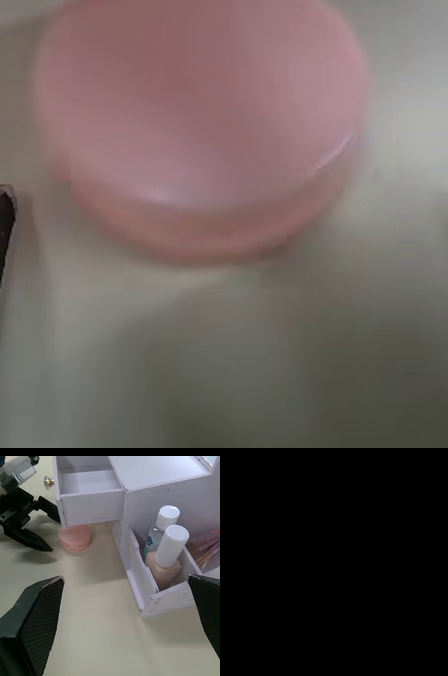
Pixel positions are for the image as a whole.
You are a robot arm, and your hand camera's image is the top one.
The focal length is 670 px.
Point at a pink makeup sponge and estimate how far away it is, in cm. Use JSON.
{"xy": [200, 102], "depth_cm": 9.6}
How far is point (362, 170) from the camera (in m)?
0.120
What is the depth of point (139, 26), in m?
0.102
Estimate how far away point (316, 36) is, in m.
0.106
